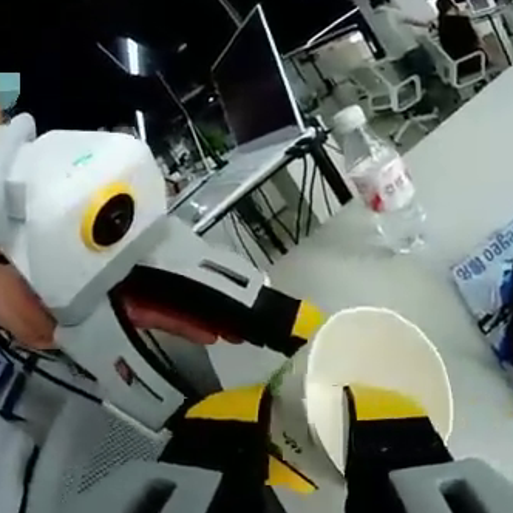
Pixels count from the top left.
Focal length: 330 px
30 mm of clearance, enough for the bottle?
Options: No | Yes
No
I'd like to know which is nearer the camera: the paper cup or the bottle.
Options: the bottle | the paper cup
the paper cup
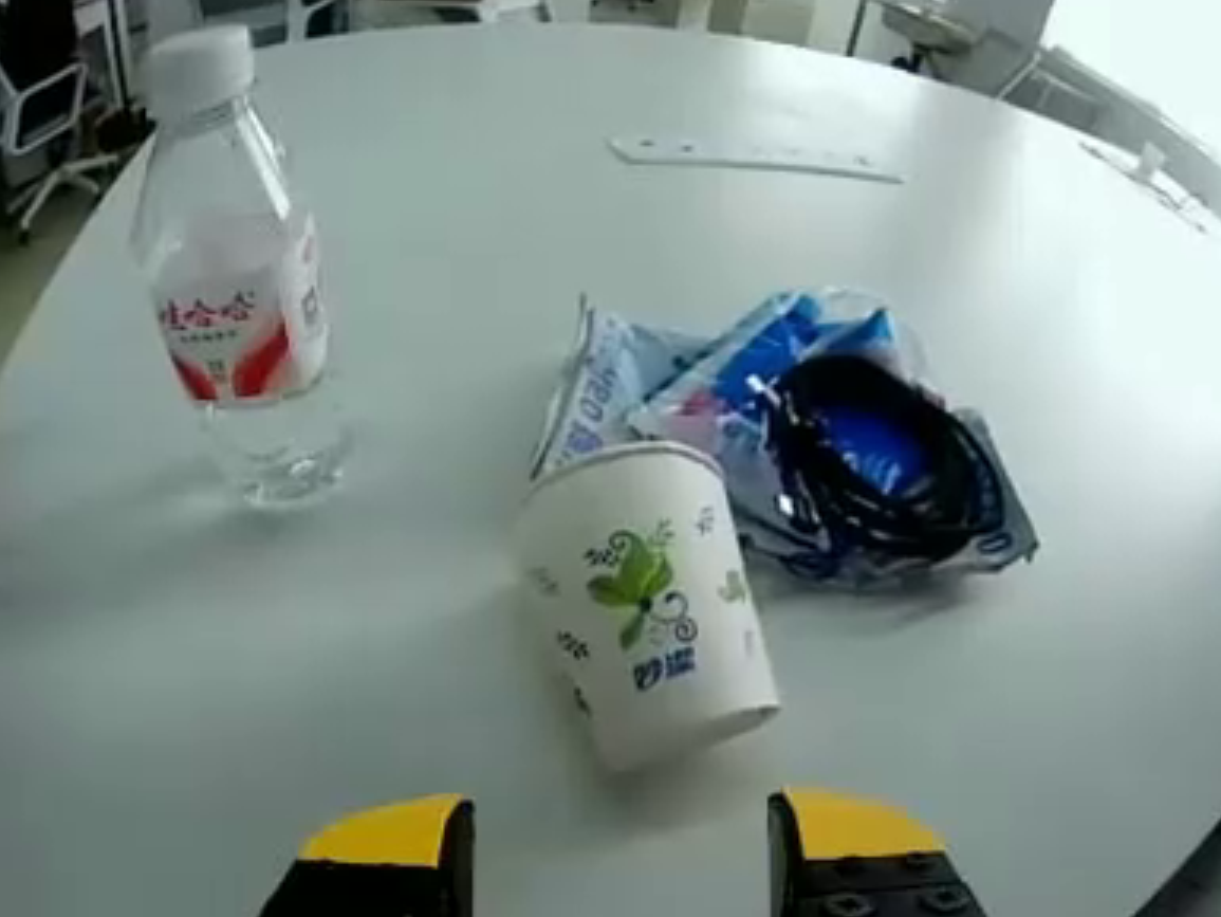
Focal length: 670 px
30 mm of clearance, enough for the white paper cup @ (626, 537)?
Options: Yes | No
No
